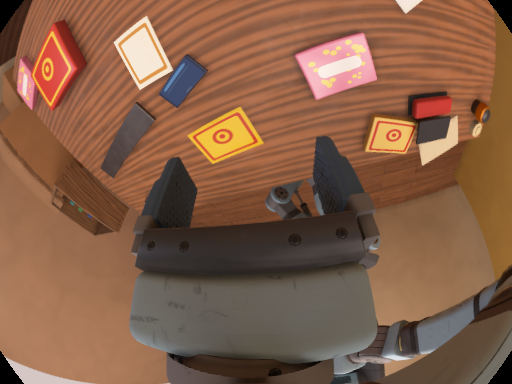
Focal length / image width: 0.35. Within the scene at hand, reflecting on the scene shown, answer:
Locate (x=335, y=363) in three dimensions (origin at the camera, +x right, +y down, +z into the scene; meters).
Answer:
(0.248, 0.536, 0.345)

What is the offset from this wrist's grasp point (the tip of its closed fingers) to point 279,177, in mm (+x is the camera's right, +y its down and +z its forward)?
(91, -34, 528)

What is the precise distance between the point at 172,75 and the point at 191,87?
0.063 m

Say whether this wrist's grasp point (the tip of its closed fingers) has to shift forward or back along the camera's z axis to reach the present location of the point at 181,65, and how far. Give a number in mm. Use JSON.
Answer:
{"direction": "forward", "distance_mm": 215}

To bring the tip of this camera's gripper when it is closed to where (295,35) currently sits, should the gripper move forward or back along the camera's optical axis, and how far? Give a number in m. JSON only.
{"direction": "forward", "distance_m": 0.159}

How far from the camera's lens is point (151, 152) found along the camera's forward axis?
58.7cm

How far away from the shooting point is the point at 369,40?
0.849 ft

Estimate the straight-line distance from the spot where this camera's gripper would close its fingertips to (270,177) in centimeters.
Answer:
53.6

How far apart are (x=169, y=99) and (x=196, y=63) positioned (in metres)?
0.133

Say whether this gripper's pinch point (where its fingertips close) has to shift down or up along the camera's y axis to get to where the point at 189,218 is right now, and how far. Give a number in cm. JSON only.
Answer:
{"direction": "down", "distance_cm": 3.9}

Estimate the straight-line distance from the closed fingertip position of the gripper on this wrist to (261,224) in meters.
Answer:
0.070

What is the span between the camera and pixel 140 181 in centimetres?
72.5

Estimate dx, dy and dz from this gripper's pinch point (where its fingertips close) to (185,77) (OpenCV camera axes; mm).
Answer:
(-173, -270, 242)

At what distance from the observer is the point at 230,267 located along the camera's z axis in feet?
0.194

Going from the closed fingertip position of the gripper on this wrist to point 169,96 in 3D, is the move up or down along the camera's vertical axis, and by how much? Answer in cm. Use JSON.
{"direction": "up", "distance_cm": 24.3}

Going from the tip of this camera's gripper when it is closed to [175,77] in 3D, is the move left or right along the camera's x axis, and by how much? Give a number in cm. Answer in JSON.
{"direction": "left", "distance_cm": 20.2}

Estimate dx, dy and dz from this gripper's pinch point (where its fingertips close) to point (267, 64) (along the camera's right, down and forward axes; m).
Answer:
(0.032, -0.280, 0.223)

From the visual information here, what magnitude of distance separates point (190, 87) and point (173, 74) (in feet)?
0.198

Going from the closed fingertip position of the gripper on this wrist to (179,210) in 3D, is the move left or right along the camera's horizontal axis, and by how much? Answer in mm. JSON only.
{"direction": "left", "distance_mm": 46}

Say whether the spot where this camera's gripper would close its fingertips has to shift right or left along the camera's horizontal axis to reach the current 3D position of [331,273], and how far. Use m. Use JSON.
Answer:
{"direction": "right", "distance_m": 0.030}
